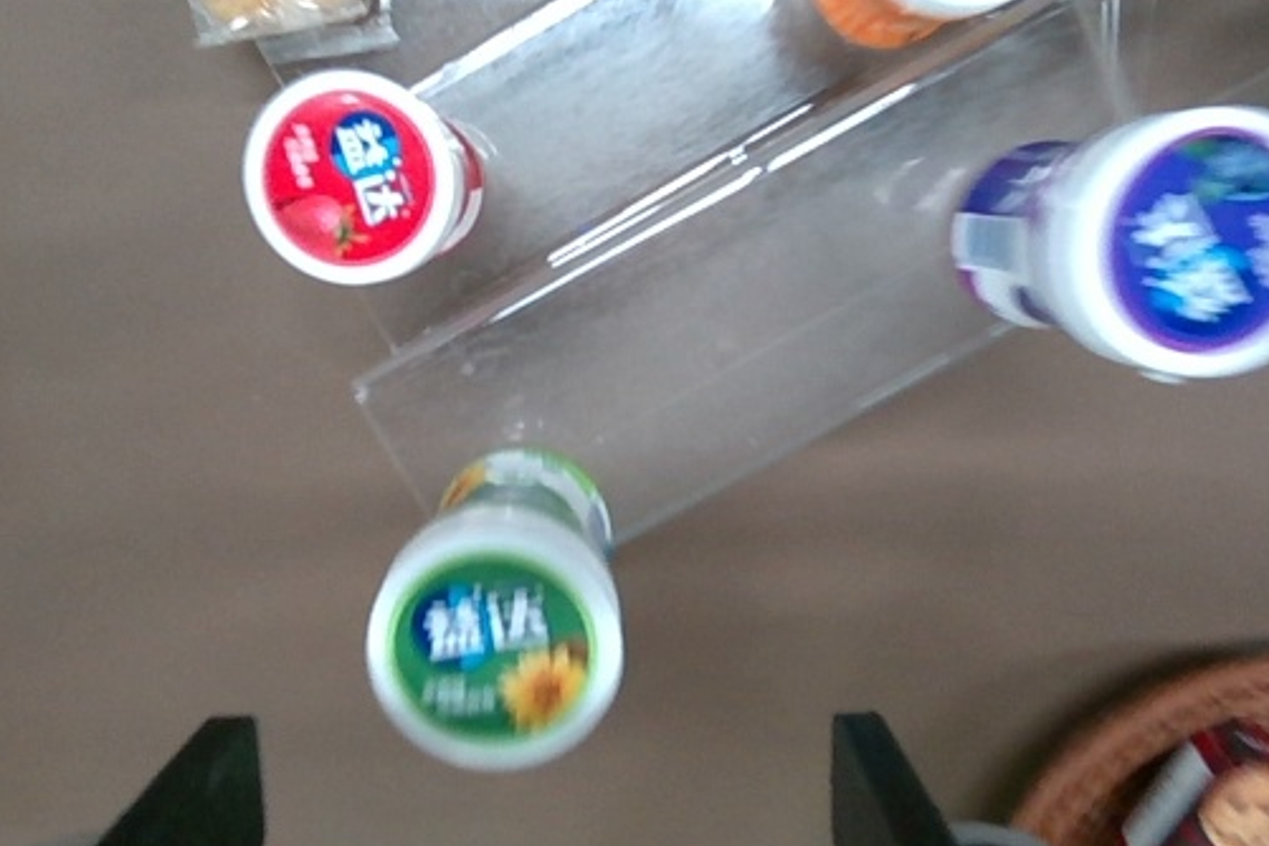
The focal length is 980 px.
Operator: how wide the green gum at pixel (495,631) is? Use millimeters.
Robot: I'd say 53 millimeters.
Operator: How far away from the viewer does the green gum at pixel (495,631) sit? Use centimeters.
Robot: Roughly 20.5 centimeters.
